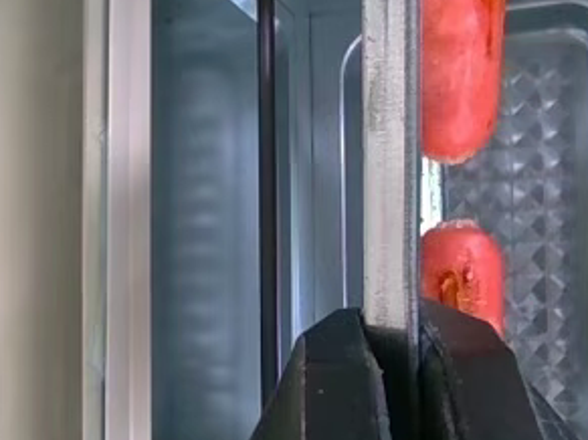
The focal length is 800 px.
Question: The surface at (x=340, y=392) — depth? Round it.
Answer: about 7 cm

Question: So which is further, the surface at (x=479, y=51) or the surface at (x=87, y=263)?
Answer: the surface at (x=87, y=263)

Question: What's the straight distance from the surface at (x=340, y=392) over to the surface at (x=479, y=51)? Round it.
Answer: about 6 cm

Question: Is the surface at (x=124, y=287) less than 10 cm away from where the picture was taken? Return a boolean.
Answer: false

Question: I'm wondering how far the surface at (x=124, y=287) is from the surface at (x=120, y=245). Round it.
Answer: about 1 cm

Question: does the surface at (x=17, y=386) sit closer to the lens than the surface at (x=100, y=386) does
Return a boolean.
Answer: false

